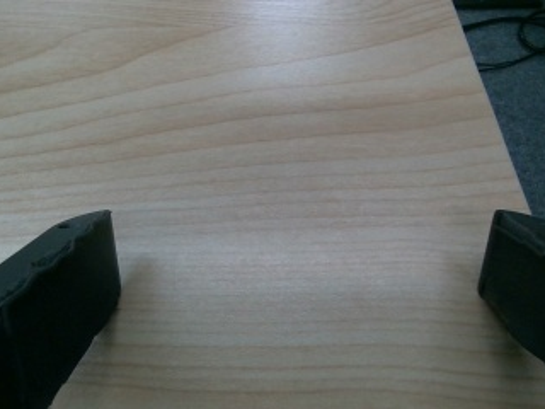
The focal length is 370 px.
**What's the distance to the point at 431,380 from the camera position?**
0.088 m.

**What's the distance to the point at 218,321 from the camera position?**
0.094 m.

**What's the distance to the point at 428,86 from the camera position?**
0.129 m.

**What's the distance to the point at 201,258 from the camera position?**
0.101 m.

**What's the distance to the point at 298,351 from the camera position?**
0.091 m.

